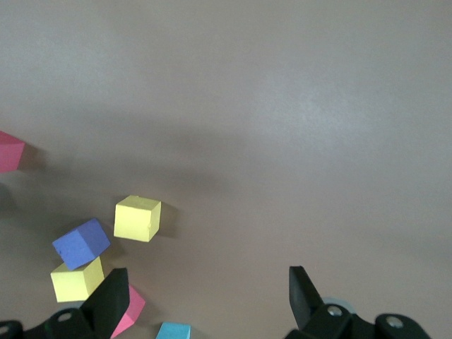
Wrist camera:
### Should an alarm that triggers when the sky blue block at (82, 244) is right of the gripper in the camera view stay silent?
Yes

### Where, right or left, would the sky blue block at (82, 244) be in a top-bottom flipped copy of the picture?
Left

